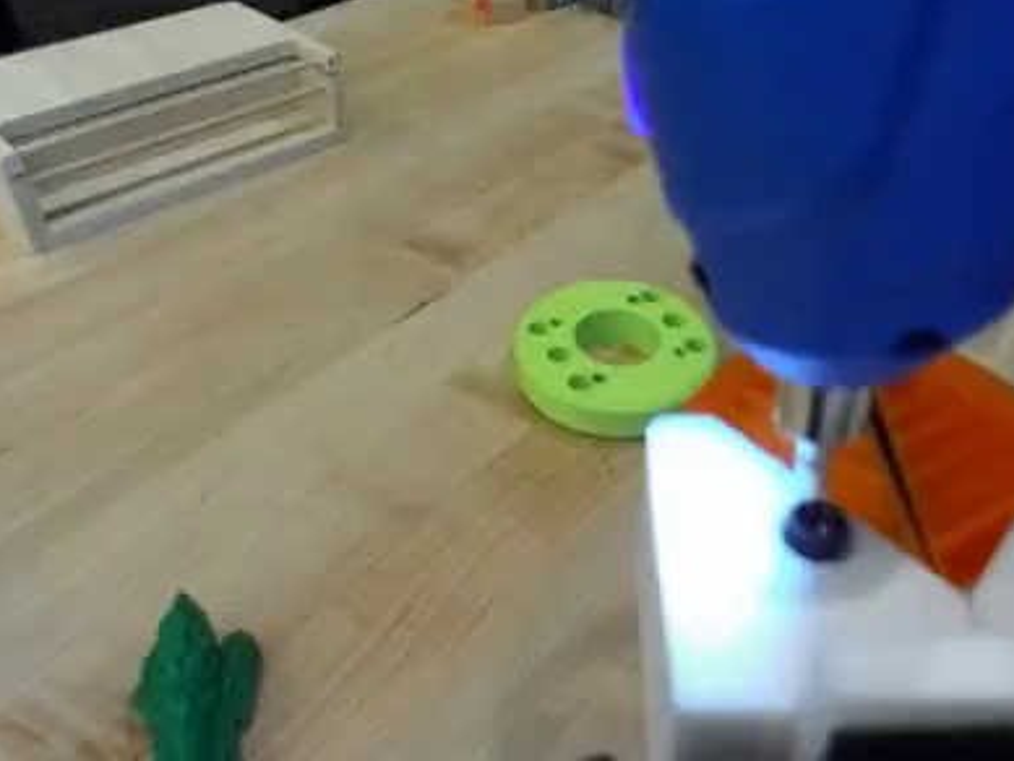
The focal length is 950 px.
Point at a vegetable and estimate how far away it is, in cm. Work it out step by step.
Pixel: (196, 676)
Edges: (142, 669), (257, 702)
Size in the image = sqrt((257 - 142)**2 + (702 - 669)**2) = 120 px
Physical size ~ 3.4 cm
Depth = focal length * physical size / size in the image = 950 * 3.4 / 120 = 26.9 cm
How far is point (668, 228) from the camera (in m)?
0.520
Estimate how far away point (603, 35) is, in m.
0.724
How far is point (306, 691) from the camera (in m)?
0.295
